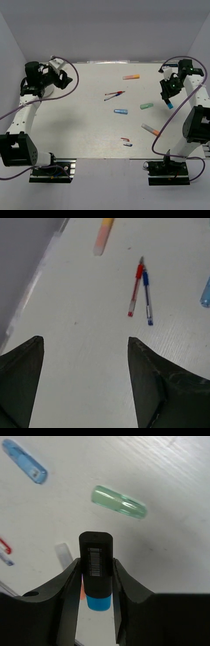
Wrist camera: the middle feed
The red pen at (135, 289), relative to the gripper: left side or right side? Right, no doubt.
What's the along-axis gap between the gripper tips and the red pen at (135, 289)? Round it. That'd be 0.25 metres.
